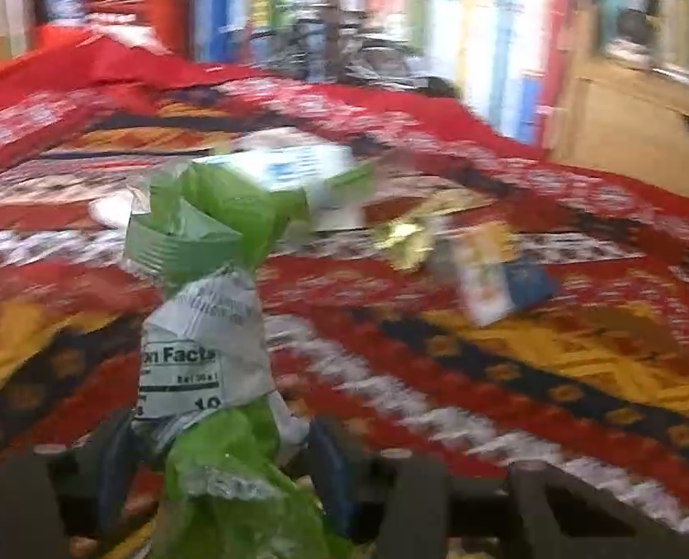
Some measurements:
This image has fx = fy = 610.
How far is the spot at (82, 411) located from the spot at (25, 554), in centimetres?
19.8 cm

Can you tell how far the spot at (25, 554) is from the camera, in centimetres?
5.9 cm

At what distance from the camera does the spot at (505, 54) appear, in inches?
18.9 in

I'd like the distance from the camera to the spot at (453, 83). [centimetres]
52.7 cm

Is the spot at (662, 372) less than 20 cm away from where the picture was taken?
no

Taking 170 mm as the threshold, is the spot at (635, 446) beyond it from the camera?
yes

